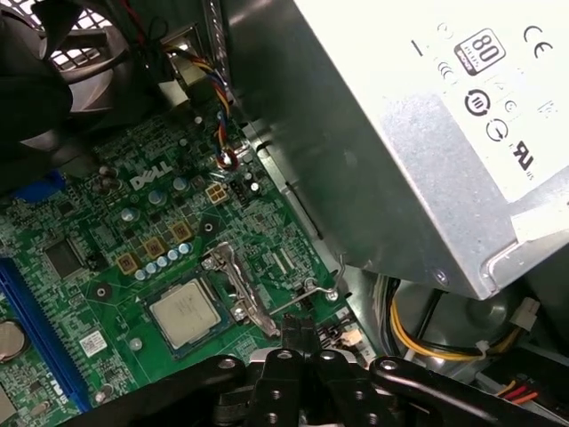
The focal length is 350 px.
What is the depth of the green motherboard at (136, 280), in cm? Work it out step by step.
Real span ≈ 15.9 cm
Edge pixels: (55, 329), (280, 194)
Span in the image = √((280 - 55)² + (329 - 194)²) = 262 px
Distance from the camera = focal length × real span / span in the image = 350 × 15.9 / 262 = 21.2 cm
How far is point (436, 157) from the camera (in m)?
0.09
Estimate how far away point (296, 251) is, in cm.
22.4
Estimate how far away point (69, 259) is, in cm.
21.0
